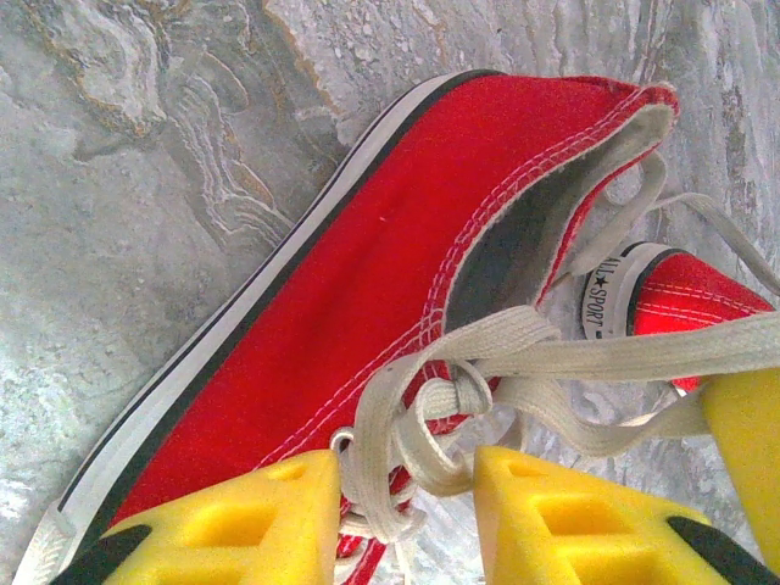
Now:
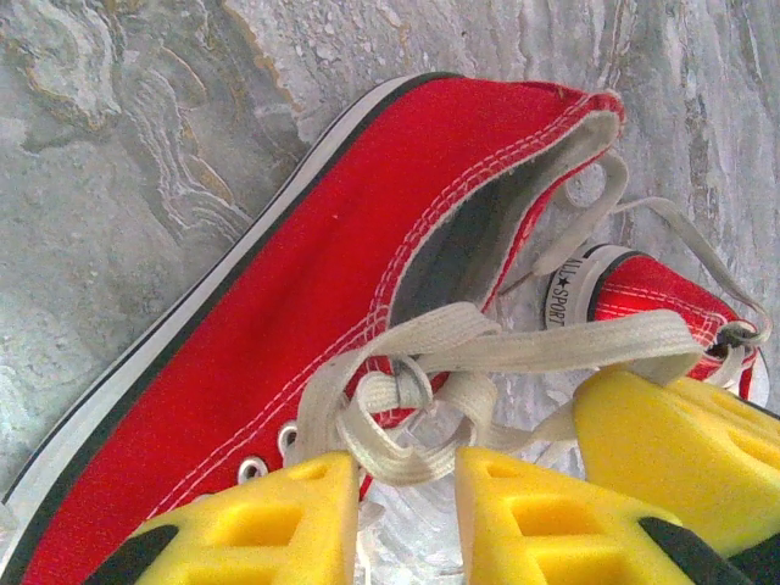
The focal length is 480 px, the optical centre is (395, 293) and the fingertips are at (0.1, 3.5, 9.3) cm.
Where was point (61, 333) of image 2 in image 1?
[110, 340]
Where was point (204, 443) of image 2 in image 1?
[257, 448]
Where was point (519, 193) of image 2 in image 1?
[566, 191]
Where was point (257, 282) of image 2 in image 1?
[304, 285]
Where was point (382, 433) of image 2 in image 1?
[432, 440]
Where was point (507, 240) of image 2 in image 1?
[555, 240]
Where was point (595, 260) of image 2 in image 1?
[633, 258]
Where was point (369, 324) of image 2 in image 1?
[424, 328]
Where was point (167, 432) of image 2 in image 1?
[221, 437]
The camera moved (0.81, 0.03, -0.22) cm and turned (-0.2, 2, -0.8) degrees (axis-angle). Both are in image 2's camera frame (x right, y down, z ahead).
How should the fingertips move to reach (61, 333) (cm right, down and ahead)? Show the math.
Same point in image 1: (110, 340)
Lens distortion: small
Corrected for the turn = (110, 340) rotated by (0.2, -2, 0.8) degrees = (86, 335)
Disparity in x = 86 - 61 = 25 px
Pixels from centre = 86 - 395 = -309 px
Depth = (focal length * move right - pixels from centre * move ahead) / disparity = (480 * 0.81 - (-309) * (-0.22)) / 25 = (388.8 - 67.98) / 25 = 320.82 / 25 = 12.8 cm
Right of the camera = (x - centre x) * depth / focal length = (61 - 395) * 12.8 / 480 = -8.9 cm
Down from the camera = (y - centre y) * depth / focal length = (333 - 293) * 12.8 / 480 = 1.1 cm
From the fingertips = (right, down, depth) - fingertips = (-8.9, 1.1, 12.8) - (0.1, 3.5, 9.3) = (-9.0, -2.4, 3.5) cm
Would the fingertips close on that exact spot? no
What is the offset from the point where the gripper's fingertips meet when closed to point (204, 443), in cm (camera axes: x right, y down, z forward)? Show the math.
Same point in image 1: (257, 448)
Lens distortion: small
Corrected for the turn = (257, 448) rotated by (0.2, -2, 0.8) degrees = (237, 446)
Disparity in x = 237 - 204 = 33 px
Pixels from centre = 237 - 395 = -158 px
Depth = (focal length * move right - pixels from centre * move ahead) / disparity = (480 * 0.81 - (-158) * (-0.22)) / 33 = (388.8 - 34.76) / 33 = 354.04 / 33 = 10.7 cm
Right of the camera = (x - centre x) * depth / focal length = (204 - 395) * 10.7 / 480 = -4.3 cm
Down from the camera = (y - centre y) * depth / focal length = (443 - 293) * 10.7 / 480 = 3.3 cm
From the fingertips = (right, down, depth) - fingertips = (-4.3, 3.3, 10.7) - (0.1, 3.5, 9.3) = (-4.4, -0.2, 1.4) cm
Would the fingertips close on that exact spot? maybe
